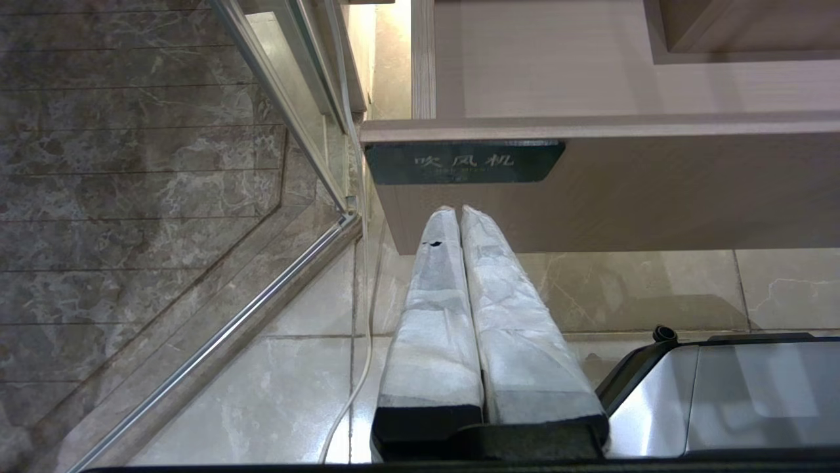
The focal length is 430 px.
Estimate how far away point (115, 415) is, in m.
0.530
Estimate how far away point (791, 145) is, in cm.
20.8
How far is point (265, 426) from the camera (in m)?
0.552
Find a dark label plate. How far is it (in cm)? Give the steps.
Pixel: (462, 162)
Opposite edges: (368, 164), (558, 160)
Size in the image = √((558 - 368)² + (164 - 160)²) = 190 px
True size ≈ 9.5 cm
Distance from the camera = focal length · true size / size in the image = 430 · 9.5 / 190 = 21.5 cm
